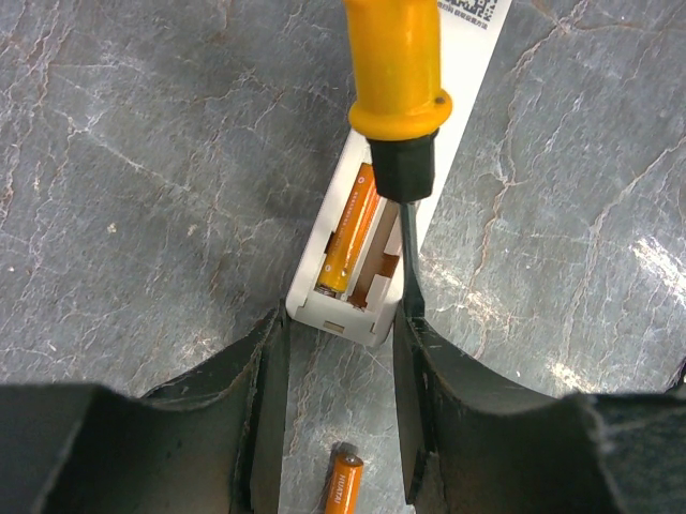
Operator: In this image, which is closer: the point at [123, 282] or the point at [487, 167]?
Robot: the point at [123, 282]
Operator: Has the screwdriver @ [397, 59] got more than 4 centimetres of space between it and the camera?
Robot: yes
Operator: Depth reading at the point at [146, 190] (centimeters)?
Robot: 14.4 centimetres
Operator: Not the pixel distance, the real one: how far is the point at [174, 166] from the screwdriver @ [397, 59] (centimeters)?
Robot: 10.2 centimetres
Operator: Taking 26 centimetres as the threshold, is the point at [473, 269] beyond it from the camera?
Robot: no
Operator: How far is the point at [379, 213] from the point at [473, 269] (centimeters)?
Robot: 4.9 centimetres
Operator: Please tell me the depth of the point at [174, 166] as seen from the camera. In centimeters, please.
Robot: 14.5 centimetres
